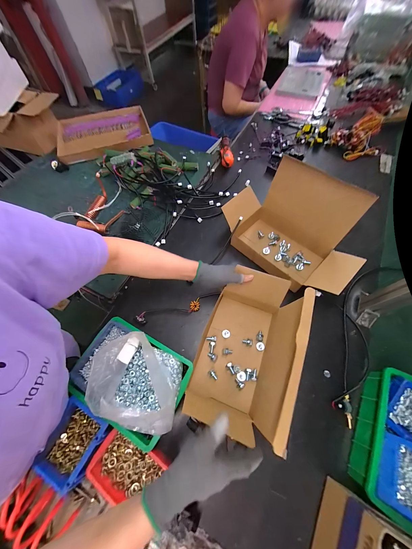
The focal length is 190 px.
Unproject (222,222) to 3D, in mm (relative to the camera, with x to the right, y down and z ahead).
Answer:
(61, -189, 684)

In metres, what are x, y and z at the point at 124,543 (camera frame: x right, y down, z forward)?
(-0.093, 0.307, 0.214)

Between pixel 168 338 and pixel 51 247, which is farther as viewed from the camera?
pixel 168 338

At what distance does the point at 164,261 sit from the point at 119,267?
95 millimetres

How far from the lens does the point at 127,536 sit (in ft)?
0.712

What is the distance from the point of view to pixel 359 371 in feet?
1.561

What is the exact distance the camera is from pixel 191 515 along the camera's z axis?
0.361m

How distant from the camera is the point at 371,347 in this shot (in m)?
0.501

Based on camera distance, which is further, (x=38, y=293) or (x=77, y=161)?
(x=77, y=161)

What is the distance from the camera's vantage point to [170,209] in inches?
27.56

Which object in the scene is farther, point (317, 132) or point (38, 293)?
point (317, 132)

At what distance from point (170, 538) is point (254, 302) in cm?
49.6

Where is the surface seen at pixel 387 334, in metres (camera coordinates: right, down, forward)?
(0.498, 0.164, 0.514)

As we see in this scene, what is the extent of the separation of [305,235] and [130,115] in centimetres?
108.8

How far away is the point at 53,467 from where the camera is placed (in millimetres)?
394

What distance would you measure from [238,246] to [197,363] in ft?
1.203

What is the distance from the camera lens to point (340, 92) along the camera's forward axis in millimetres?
1247

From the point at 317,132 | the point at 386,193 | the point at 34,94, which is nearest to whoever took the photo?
the point at 386,193

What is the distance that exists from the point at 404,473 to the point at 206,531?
383 millimetres

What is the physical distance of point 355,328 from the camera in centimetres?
51.8

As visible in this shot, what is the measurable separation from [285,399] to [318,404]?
25.7 cm

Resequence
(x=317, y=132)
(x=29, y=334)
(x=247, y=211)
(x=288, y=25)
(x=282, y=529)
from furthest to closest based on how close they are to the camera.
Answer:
(x=288, y=25) > (x=317, y=132) > (x=247, y=211) > (x=282, y=529) > (x=29, y=334)

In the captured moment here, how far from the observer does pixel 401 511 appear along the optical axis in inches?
12.16
